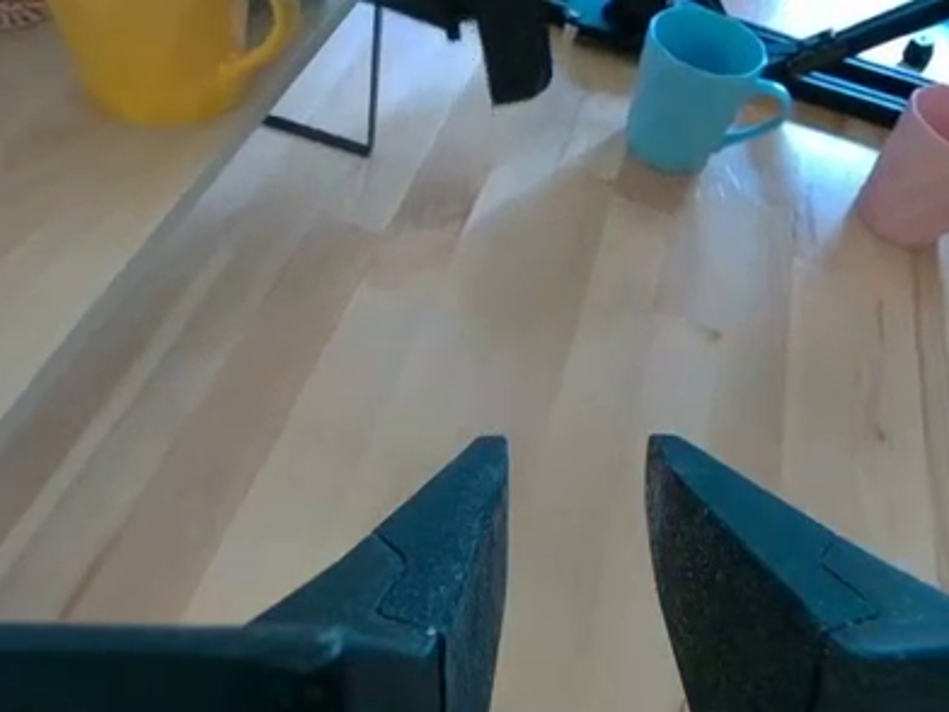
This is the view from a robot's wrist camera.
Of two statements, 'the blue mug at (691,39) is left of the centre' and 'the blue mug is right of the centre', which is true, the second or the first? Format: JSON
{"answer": "the second"}
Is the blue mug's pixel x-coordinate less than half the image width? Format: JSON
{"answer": "no"}
